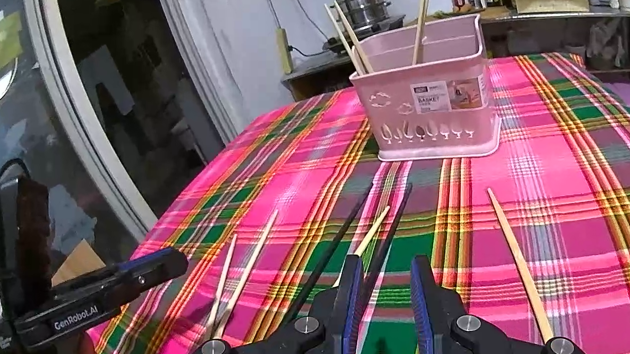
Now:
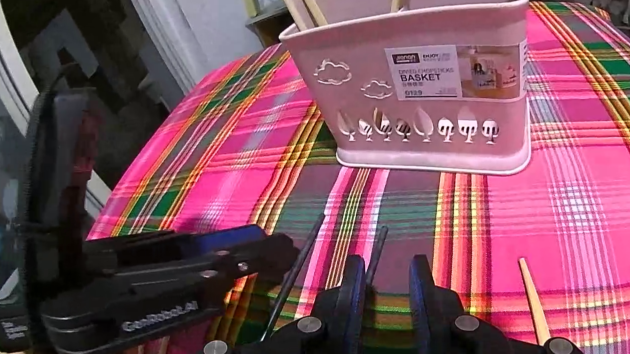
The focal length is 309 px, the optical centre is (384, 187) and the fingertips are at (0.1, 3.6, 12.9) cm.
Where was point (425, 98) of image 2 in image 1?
[432, 112]
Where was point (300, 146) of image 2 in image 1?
[352, 154]
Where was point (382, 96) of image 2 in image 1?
[408, 112]
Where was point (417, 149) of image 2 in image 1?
[429, 145]
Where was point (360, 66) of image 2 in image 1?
[395, 95]
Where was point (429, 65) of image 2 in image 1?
[432, 93]
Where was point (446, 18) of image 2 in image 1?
[440, 66]
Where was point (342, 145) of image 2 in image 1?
[383, 147]
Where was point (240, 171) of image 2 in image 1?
[307, 171]
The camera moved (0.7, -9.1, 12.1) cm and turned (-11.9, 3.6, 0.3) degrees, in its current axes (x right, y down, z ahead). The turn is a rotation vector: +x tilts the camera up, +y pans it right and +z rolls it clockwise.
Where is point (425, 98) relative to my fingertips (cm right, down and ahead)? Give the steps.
Match in image 1: (432, 112)
Lens distortion: small
Without the rotation = (432, 112) rotated by (11.9, -3.6, -0.3) degrees = (415, 40)
Parallax in y = 40 - 98 = -58 px
Pixels from centre = 40 - 187 = -147 px
Depth = (focal length * move down - pixels from centre * move ahead) / parallax = (309 * (-9.1) - (-147) * 12.1) / (-58) = (-2811.9 - (-1778.7)) / (-58) = -1033.2 / (-58) = 17.8 cm
Right of the camera ~ 2.5 cm
Down from the camera ~ -5.4 cm
Offset = (right, down, depth) - fingertips = (2.5, -5.4, 17.8) - (0.1, 3.6, 12.9) = (2.4, -9.0, 4.9) cm
Between the fingers? no
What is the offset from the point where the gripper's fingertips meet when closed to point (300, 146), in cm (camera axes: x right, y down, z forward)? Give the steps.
Match in image 1: (352, 154)
Lens distortion: small
Without the rotation = (352, 154) rotated by (11.9, -3.6, -0.3) degrees = (330, 86)
Parallax in y = 86 - 146 = -60 px
Pixels from centre = 86 - 187 = -101 px
Depth = (focal length * move down - pixels from centre * move ahead) / parallax = (309 * (-9.1) - (-101) * 12.1) / (-60) = (-2811.9 - (-1222.1)) / (-60) = -1589.8 / (-60) = 26.5 cm
Right of the camera ~ -7.4 cm
Down from the camera ~ -3.7 cm
Offset = (right, down, depth) - fingertips = (-7.4, -3.7, 26.5) - (0.1, 3.6, 12.9) = (-7.5, -7.3, 13.6) cm
Between the fingers? no
